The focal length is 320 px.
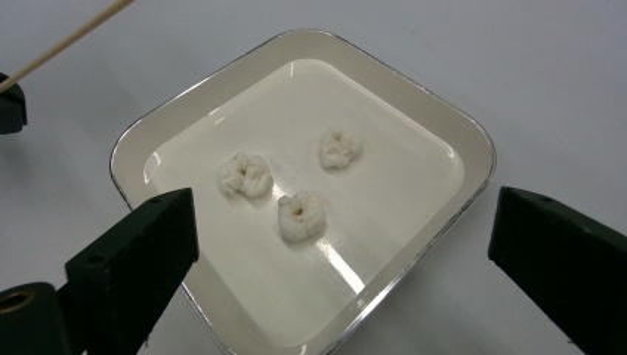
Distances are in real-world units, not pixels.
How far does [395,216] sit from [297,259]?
0.05 m

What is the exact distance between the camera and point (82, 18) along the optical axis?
26.5cm

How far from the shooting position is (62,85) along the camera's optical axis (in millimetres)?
223

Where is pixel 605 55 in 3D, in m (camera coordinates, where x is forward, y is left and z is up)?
(0.202, -0.184, 0.077)

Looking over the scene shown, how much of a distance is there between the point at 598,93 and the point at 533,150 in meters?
0.06

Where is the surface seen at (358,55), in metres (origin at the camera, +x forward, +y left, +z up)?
(0.191, -0.027, 0.072)

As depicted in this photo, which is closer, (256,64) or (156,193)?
(156,193)

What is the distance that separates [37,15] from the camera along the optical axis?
0.893 ft

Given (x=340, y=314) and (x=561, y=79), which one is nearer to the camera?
(x=340, y=314)

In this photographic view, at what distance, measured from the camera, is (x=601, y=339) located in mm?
64

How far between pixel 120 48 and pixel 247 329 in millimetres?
227

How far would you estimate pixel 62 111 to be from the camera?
8.20 inches

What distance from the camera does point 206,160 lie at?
0.18 m

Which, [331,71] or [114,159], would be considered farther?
[331,71]

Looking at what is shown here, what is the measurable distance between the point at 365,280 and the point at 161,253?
0.295 ft

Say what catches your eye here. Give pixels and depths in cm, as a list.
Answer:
- tray (459,133): 16.3 cm

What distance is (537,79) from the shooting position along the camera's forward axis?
19.5cm

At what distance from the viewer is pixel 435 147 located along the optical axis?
17.1 cm
